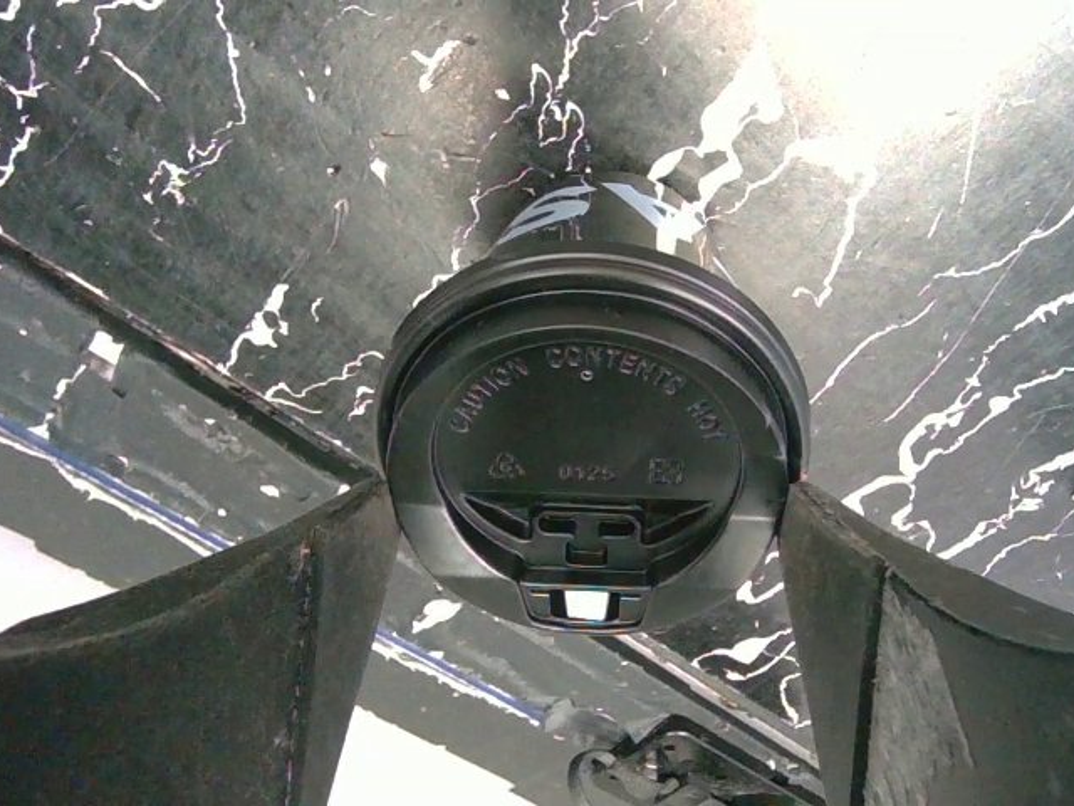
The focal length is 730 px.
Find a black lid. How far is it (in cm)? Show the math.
Pixel: (593, 402)
Edge pixels: (380, 437), (806, 437)
Size in the image = 806 - 380 = 426 px
Actual size ≈ 8.0 cm
Depth = focal length · actual size / size in the image = 730 · 8.0 / 426 = 13.7 cm
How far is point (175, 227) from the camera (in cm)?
22.3
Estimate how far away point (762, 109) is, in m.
0.202
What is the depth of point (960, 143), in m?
0.206
